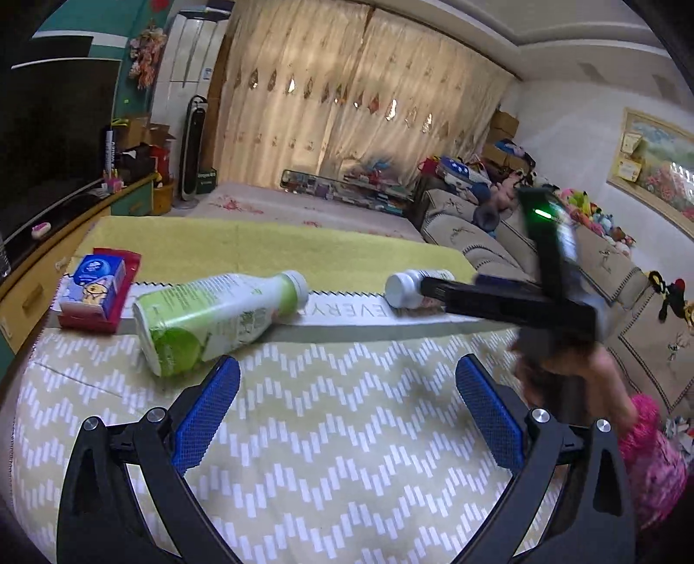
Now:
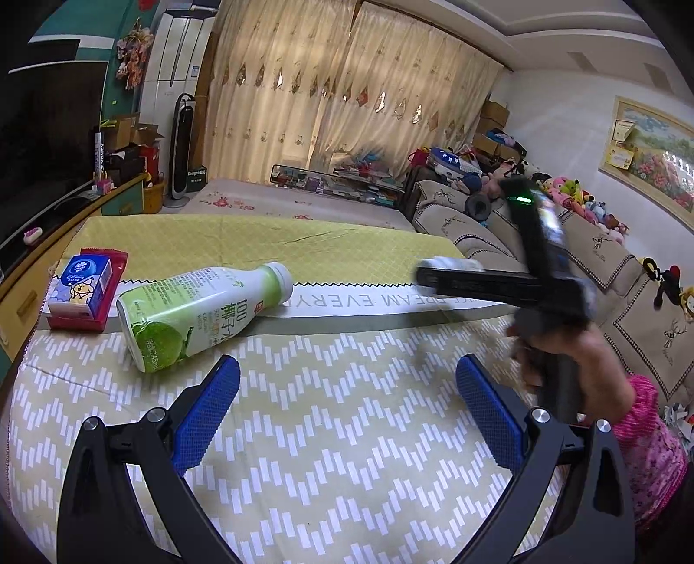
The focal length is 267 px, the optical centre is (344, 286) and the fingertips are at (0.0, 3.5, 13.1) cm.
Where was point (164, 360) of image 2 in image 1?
[180, 365]
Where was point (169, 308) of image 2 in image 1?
[187, 313]
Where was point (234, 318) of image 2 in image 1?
[251, 325]
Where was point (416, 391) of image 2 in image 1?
[427, 401]
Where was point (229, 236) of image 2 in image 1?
[245, 242]
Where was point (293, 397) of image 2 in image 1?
[308, 405]
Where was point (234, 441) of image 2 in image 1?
[249, 447]
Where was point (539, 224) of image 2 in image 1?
[556, 240]
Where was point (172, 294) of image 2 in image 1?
[191, 300]
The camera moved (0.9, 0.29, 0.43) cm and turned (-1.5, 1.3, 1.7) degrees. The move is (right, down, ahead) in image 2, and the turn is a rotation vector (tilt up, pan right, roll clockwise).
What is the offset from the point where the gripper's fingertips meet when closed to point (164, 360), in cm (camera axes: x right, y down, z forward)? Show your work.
In image 1: (180, 365)
Lens distortion: too large to triangulate
Depth by eye ≈ 14.5 cm
Right of the camera ≈ -12.2 cm
Down from the camera ≈ 5.0 cm
Offset = (right, down, depth) - fingertips = (-12.2, 5.0, 14.5) - (0.0, 3.5, 13.1) = (-12.2, 1.5, 1.4) cm
Between the fingers? no
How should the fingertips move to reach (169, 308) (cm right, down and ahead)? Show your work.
In image 1: (187, 313)
Lens distortion: too large to triangulate
Depth by eye ≈ 14.5 cm
Right of the camera ≈ -11.3 cm
Down from the camera ≈ 1.4 cm
Offset = (right, down, depth) - fingertips = (-11.3, 1.4, 14.5) - (0.0, 3.5, 13.1) = (-11.3, -2.1, 1.4) cm
Between the fingers? no
